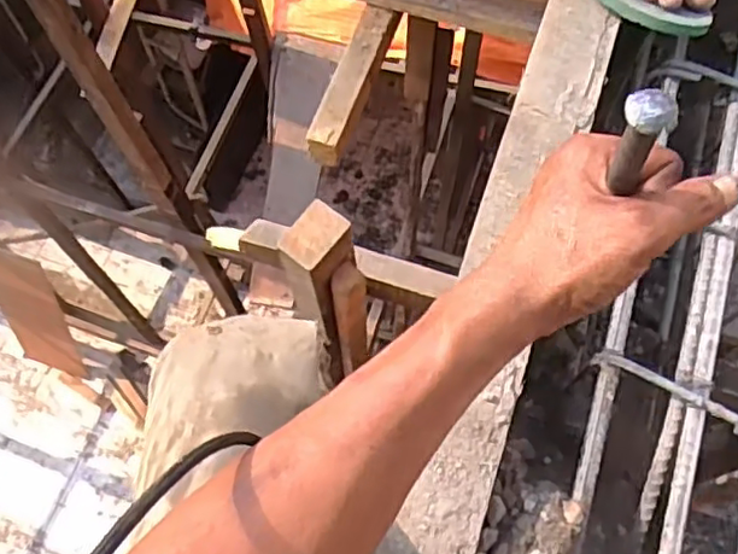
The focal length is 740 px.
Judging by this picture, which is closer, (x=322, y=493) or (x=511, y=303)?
(x=322, y=493)

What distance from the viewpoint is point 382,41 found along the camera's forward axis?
1146mm

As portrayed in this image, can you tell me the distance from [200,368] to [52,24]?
1.151 meters

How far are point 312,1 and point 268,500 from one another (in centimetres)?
232.6

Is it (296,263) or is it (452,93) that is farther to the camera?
(452,93)

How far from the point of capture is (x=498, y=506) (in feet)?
1.713

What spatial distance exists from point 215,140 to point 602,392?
202.1 centimetres

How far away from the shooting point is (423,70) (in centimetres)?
132.6

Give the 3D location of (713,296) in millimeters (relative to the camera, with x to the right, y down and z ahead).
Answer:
(275, 15, 593)

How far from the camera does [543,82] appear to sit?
622 millimetres

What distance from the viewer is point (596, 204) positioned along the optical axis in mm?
349

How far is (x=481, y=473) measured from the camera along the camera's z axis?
49.6 centimetres

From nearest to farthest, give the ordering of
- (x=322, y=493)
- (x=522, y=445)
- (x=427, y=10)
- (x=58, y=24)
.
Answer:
(x=322, y=493), (x=522, y=445), (x=427, y=10), (x=58, y=24)

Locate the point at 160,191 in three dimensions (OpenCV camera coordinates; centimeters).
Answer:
(-55.0, -22.6, 194.4)

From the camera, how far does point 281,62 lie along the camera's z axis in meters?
2.320

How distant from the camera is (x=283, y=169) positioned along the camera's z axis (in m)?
2.332

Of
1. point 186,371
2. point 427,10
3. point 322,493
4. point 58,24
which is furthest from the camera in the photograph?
point 58,24

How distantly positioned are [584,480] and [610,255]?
261mm

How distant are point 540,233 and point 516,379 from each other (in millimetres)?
184

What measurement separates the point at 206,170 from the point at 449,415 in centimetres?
213.7

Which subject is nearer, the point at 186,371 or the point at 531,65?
the point at 186,371

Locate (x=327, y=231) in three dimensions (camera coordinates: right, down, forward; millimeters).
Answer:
(-44, -48, 776)

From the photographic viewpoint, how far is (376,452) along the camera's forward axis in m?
0.303
